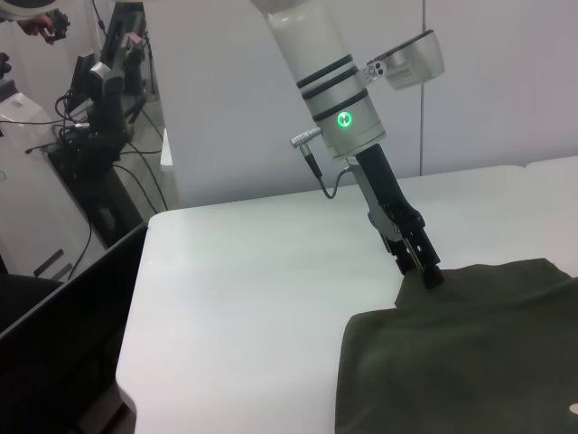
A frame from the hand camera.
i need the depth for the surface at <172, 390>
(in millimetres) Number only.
480
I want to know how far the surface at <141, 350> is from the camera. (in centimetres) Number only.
53.6
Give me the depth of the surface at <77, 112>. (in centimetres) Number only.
173.9
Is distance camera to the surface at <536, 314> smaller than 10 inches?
no
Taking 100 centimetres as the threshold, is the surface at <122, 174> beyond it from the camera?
yes
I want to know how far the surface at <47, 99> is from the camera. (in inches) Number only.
91.9
